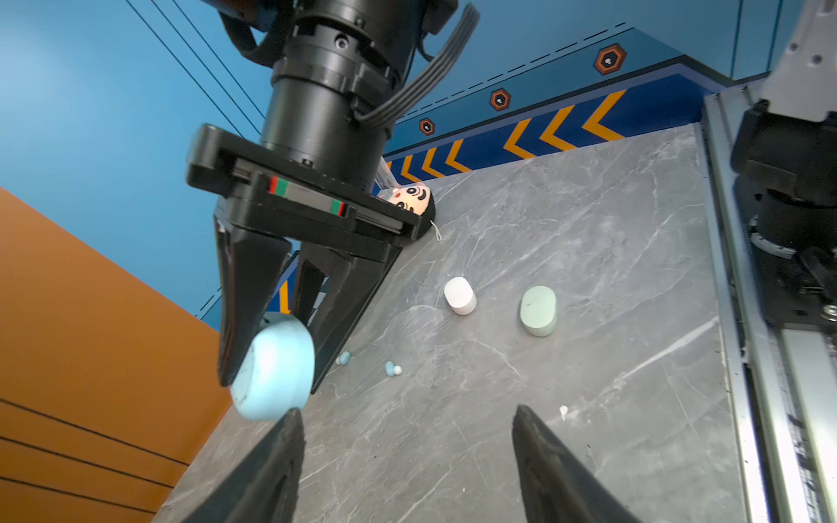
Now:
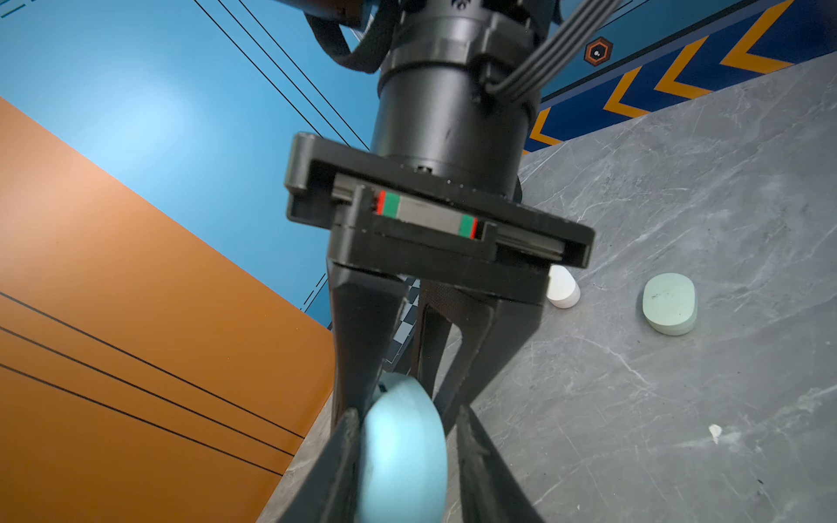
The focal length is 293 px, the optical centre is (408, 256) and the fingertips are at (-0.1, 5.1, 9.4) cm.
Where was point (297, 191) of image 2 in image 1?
[203, 168]
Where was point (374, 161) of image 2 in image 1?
[268, 154]
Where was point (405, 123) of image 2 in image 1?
[291, 121]
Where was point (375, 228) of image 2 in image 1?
[268, 203]
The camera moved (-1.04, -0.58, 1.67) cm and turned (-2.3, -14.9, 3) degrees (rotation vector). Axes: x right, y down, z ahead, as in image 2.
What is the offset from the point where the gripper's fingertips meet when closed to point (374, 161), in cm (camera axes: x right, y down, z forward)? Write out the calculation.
Same point in image 1: (268, 154)
Lens distortion: small
With the camera's turn undone = (268, 154) rotated by (2.3, 14.9, -3) degrees = (347, 155)
Disparity in x = 347 − 374 = -27 px
Pixels from centre = 347 − 408 = -61 px
Depth = (focal length × move right − pixels from centre × move ahead) / disparity = (293 × (-1.04) − (-61) × 1.67) / (-27) = (-304.72 − (-101.87)) / (-27) = -202.85 / (-27) = 7.5 cm
Right of the camera = (x − centre x) × depth / focal length = (374 − 408) × 7.5 / 293 = -0.9 cm
Down from the camera = (y − centre y) × depth / focal length = (161 − 256) × 7.5 / 293 = -2.4 cm
Offset = (right, down, depth) − fingertips = (-0.9, -2.4, 7.5) − (-0.1, 5.1, 9.4) = (-0.8, -7.5, -1.9) cm
Would the fingertips close on that exact spot? no
